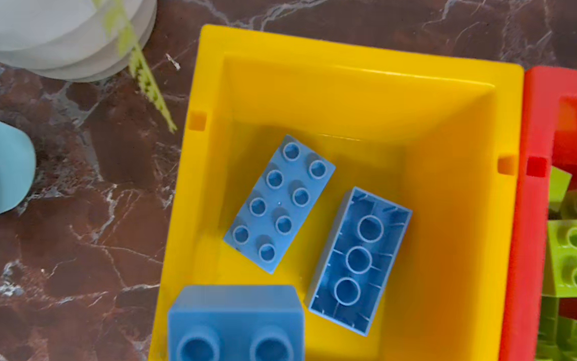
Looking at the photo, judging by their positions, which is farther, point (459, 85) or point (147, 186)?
point (147, 186)

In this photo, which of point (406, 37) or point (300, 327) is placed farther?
point (406, 37)

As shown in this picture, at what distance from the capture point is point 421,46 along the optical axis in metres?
0.225

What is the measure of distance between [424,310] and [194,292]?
0.124m

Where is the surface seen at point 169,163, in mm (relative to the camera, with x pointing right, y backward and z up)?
(-73, -200, 9)

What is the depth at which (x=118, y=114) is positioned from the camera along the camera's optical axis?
201 millimetres

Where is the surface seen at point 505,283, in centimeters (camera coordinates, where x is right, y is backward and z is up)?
(7.6, -13.2, -3.5)

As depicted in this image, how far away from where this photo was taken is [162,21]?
8.33 inches

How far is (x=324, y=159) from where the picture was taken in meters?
0.187

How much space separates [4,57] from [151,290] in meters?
0.130

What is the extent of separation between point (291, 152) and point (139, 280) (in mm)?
113

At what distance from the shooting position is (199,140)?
0.124m

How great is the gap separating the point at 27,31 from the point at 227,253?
0.133 meters

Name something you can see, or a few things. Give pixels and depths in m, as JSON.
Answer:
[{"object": "blue brick", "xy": [236, 335], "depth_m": 0.071}, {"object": "bin", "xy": [192, 188], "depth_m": 0.123}]

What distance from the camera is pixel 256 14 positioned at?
0.715ft

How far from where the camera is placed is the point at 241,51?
13.1 centimetres

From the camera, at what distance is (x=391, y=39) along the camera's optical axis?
22.4 cm

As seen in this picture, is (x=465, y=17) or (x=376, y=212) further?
(x=465, y=17)
